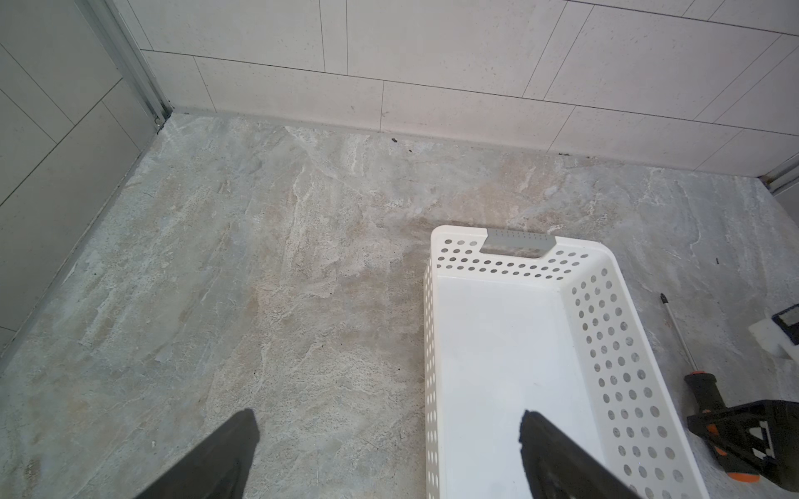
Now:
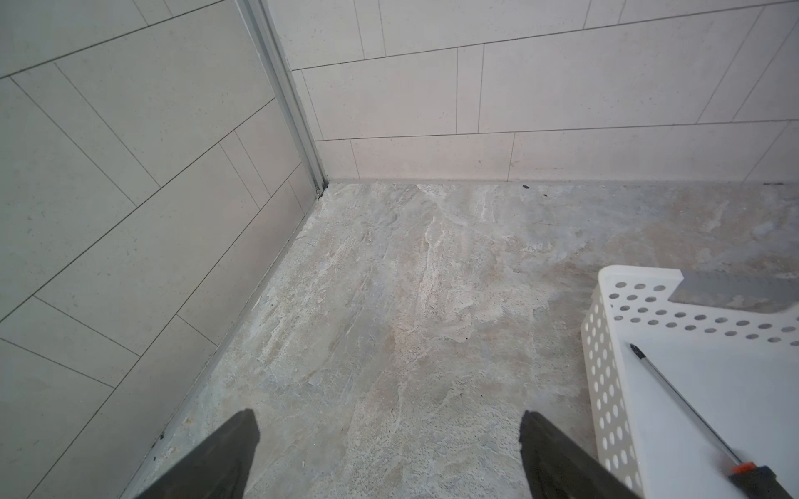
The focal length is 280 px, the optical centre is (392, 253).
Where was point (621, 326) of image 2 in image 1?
[451, 273]
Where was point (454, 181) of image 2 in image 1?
[327, 127]
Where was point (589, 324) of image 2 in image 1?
[427, 274]
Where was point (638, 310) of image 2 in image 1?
[461, 260]
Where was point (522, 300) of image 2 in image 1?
[381, 253]
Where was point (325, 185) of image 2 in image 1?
[166, 114]
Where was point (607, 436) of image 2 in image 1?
[428, 360]
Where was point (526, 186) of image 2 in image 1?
[394, 139]
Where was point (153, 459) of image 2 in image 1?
out of view
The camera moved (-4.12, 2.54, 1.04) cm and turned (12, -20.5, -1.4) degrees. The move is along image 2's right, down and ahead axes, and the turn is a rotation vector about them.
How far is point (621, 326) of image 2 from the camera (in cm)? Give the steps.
Same point in image 1: (451, 273)
Lens distortion: small
Without the rotation = (451, 273) rotated by (-12, 20.5, 1.4) degrees = (574, 346)
Shift in x = 574 − 621 = -47 px
Pixels from centre = 574 − 392 = 182 px
Depth = (focal length × move right − pixels from centre × move ahead) ÷ shift = (280 × (-4.12) − 182 × 1.04) ÷ (-47) = (-1153.6 − 189.28) ÷ (-47) = -1342.88 ÷ (-47) = 28.6 cm
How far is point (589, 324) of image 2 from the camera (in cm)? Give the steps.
Same point in image 1: (427, 274)
Lens distortion: small
Without the rotation = (427, 274) rotated by (-12, 20.5, 1.4) degrees = (542, 344)
Shift in x = 542 − 589 = -47 px
Pixels from centre = 542 − 392 = 150 px
Depth = (focal length × move right − pixels from centre × move ahead) ÷ shift = (280 × (-4.12) − 150 × 1.04) ÷ (-47) = (-1153.6 − 156) ÷ (-47) = -1309.6 ÷ (-47) = 27.9 cm
